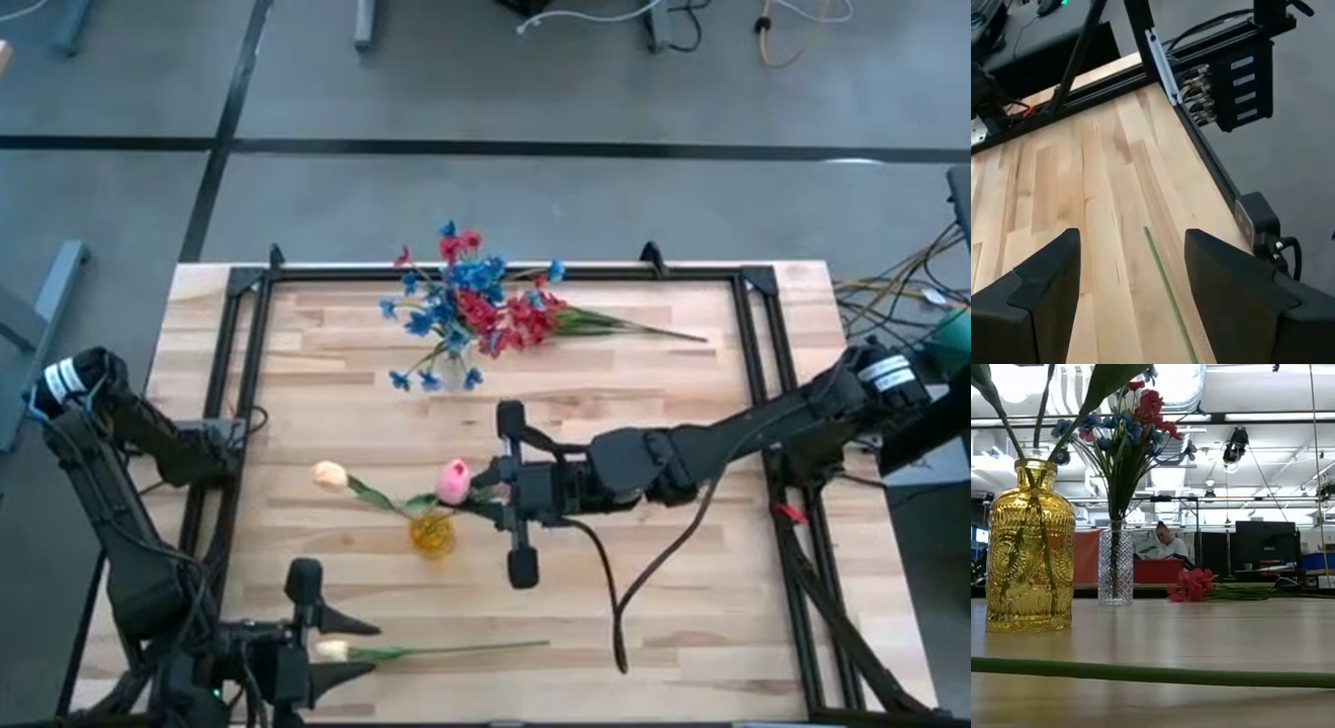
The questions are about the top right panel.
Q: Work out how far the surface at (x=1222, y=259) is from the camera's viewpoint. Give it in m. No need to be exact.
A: Approx. 0.08 m.
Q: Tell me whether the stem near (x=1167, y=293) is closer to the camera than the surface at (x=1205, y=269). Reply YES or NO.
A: NO.
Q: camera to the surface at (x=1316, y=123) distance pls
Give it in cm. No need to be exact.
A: Approx. 165 cm.
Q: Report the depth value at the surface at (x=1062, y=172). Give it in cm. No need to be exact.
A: Approx. 55 cm.
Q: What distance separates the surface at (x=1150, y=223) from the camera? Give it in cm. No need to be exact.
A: Approx. 43 cm.
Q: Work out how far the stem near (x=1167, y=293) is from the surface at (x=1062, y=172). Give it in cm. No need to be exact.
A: Approx. 30 cm.
